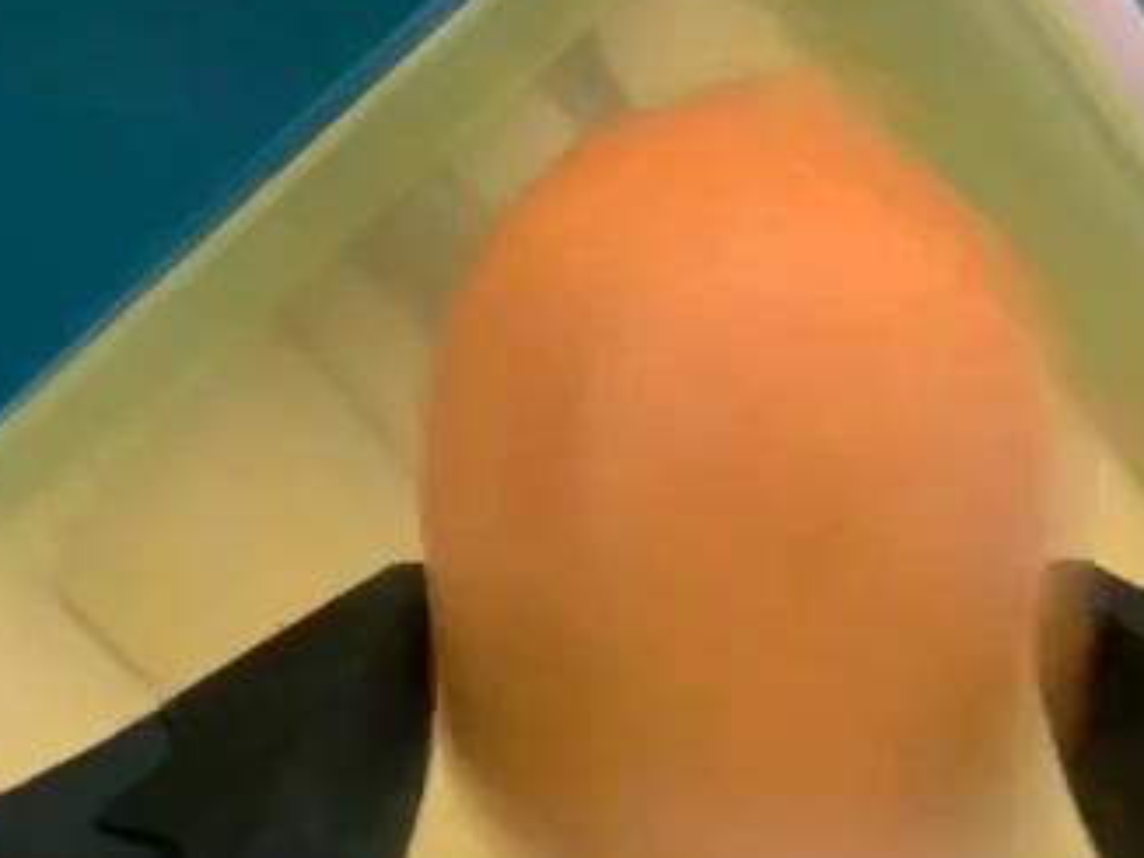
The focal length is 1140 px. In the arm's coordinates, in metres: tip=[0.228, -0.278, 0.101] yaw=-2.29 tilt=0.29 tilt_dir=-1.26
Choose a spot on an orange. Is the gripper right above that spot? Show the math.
Orange: at (732, 502)
Going straight down, the gripper lands at: (747, 622)
Error right in the picture ≈ -0.005 m
Error up in the picture ≈ 0.014 m
Picture right, in the arm's axes = (cos(yaw), sin(yaw)) = (cos(-2.29), sin(-2.29)) = (-0.659, -0.752)
Picture up, in the arm's axes = (-sin(yaw), cos(yaw)) = (0.752, -0.659)
Move = error right * picture right + error up * picture up = -0.005 * (-0.659, -0.752) + 0.014 * (0.752, -0.659) = (0.014, -0.005) m
Target = tip + move = (0.228, -0.278) + (0.014, -0.005) = (0.242, -0.283) m
Length of the move = sqrt(0.014^2 + (-0.005)^2) = 0.015 m
Lined up (within 0.02 m)? 0.015 < 0.02, so yes
